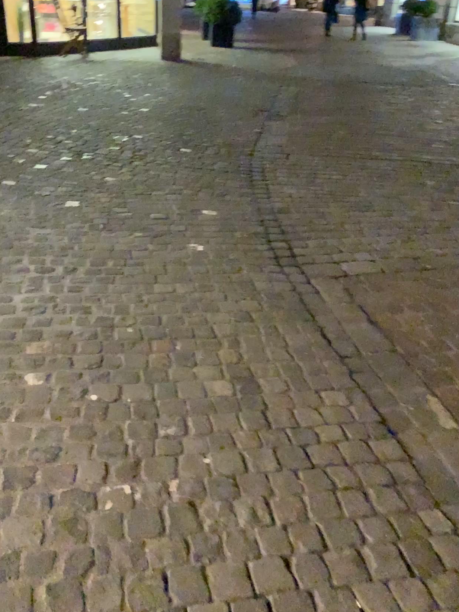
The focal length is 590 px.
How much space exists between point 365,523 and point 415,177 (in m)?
3.66

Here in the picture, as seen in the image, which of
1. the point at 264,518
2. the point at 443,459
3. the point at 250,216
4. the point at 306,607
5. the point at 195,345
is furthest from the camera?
the point at 250,216

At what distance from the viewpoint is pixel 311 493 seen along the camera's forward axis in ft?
5.68

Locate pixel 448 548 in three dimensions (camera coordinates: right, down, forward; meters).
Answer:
(0.59, 0.66, 1.60)

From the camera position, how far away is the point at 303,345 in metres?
2.46

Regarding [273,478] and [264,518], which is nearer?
[264,518]

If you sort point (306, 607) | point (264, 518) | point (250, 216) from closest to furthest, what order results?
point (306, 607) → point (264, 518) → point (250, 216)

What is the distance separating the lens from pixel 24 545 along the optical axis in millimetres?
1470

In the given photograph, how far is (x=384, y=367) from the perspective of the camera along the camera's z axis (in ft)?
7.71

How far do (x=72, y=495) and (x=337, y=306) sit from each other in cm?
157

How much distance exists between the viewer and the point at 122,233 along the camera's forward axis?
10.9 feet

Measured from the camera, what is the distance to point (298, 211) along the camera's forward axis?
3924mm

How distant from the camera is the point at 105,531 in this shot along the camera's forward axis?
153 cm

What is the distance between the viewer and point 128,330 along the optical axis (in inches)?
95.1

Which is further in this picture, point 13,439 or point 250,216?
point 250,216

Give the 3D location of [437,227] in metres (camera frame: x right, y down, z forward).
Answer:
(1.31, -0.49, 3.75)

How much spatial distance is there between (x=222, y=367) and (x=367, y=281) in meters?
1.12

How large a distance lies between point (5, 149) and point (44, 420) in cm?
340

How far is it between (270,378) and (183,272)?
37.0 inches

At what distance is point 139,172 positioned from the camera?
4385mm

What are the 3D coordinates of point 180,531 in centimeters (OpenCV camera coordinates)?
(-13, 60, 156)

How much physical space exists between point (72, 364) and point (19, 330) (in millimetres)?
326

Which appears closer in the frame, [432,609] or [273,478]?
[432,609]
